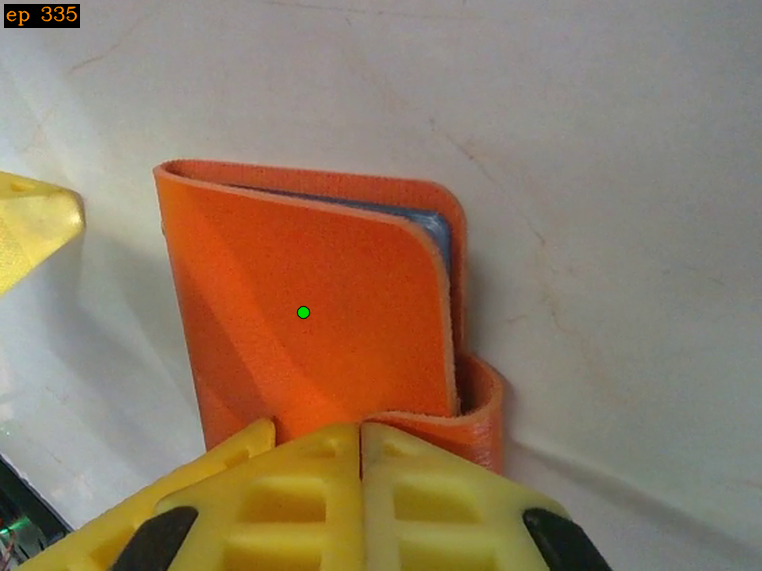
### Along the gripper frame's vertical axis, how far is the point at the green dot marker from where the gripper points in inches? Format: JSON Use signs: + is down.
{"down_in": -0.8}

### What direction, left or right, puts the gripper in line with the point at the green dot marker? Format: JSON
{"estimate": "left"}

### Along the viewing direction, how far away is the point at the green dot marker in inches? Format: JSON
{"estimate_in": 3.8}

